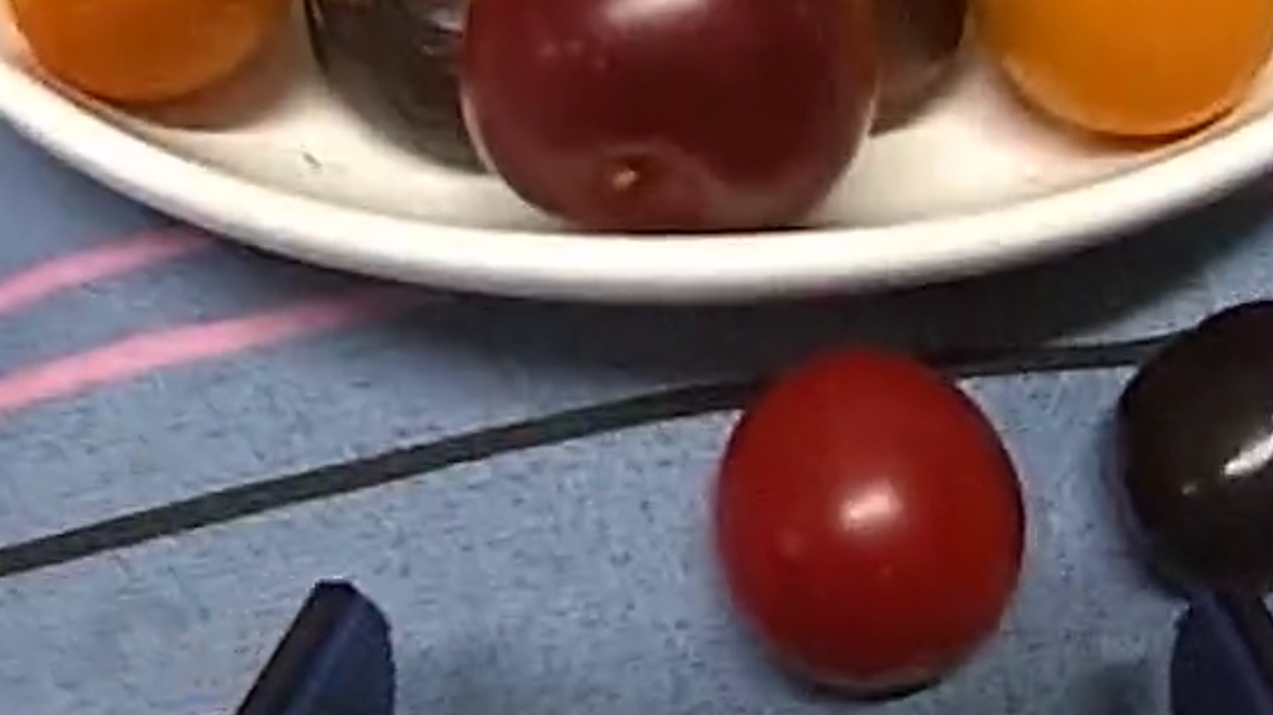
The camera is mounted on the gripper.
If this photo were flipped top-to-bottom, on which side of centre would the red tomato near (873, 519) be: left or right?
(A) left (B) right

(B) right

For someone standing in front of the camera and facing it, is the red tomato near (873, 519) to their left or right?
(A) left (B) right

(A) left

